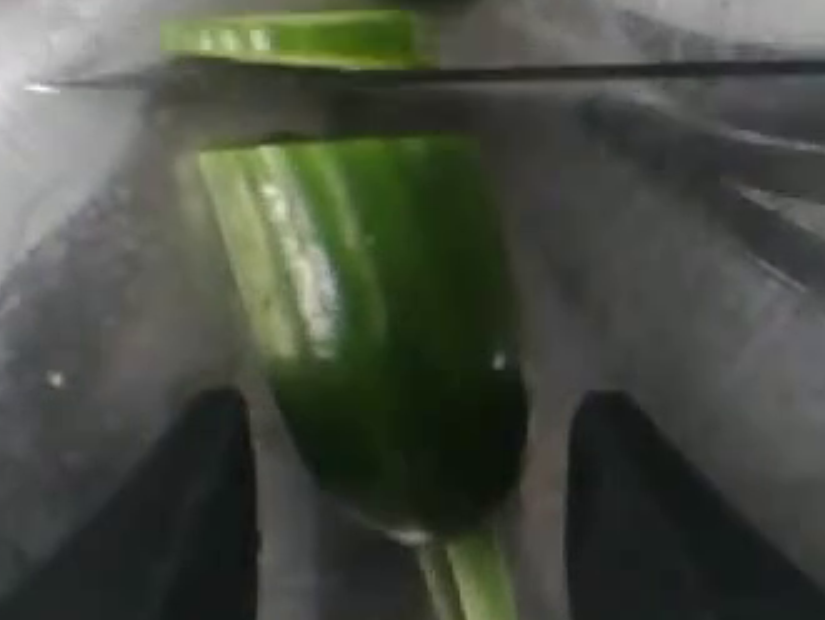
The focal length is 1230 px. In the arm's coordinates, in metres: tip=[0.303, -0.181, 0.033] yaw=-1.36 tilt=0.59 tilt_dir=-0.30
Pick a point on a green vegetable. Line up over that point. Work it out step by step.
Green vegetable: pixel (326, 36)
Spot straight below the gripper: (413, 483)
Error right in the picture ~ -0.010 m
Error up in the picture ~ 0.043 m
Picture right, in the arm's axes = (cos(yaw), sin(yaw)) = (cos(-1.36), sin(-1.36)) = (0.209, -0.978)
Picture up, in the arm's axes = (-sin(yaw), cos(yaw)) = (0.978, 0.209)
Move = error right * picture right + error up * picture up = -0.010 * (0.209, -0.978) + 0.043 * (0.978, 0.209) = (0.040, 0.019) m
Target = tip + move = (0.303, -0.181) + (0.040, 0.019) = (0.343, -0.162) m
Distance to move = sqrt(0.040**2 + 0.019**2) = 0.044 m
Already lined up (within 0.02 m)? 0.044 >= 0.02, so no
